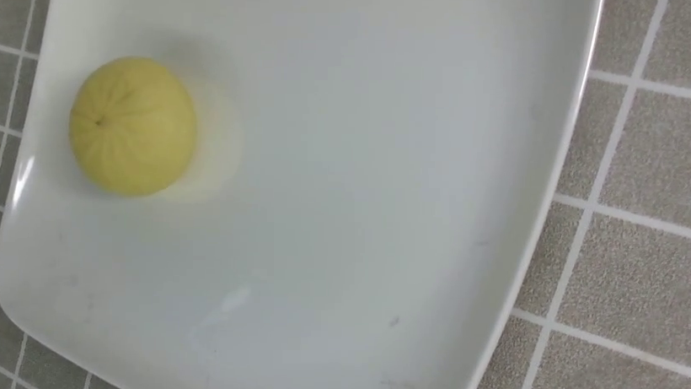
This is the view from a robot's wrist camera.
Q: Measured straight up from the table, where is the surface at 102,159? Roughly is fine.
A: About 5 cm.
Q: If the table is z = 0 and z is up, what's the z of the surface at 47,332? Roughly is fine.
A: About 2 cm.
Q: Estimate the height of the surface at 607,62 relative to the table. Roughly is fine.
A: About 0 cm.
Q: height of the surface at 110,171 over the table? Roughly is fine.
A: About 4 cm.
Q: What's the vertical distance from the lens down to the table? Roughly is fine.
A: About 27 cm.
